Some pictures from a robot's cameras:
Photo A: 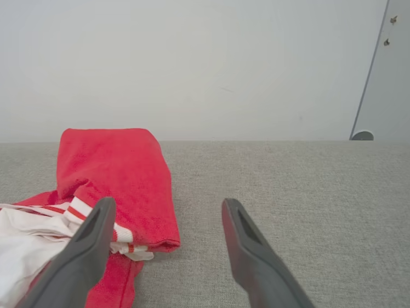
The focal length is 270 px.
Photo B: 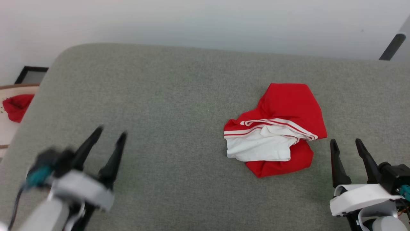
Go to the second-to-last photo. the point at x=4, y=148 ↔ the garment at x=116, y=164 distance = 342 millimeters
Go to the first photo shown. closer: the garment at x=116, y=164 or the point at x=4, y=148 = the garment at x=116, y=164
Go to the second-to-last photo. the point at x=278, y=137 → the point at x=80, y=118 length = 433 millimeters
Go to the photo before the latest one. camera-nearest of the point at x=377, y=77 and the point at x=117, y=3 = the point at x=117, y=3
